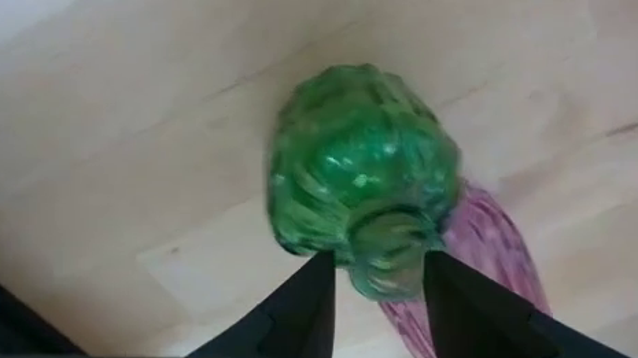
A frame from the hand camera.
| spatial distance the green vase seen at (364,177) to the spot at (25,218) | 14.8 centimetres |
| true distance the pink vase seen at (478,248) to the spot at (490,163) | 4.6 centimetres |
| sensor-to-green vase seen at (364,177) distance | 12.5 centimetres |
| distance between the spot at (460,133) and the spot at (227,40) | 10.1 centimetres |
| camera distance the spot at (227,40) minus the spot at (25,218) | -2.7 centimetres |
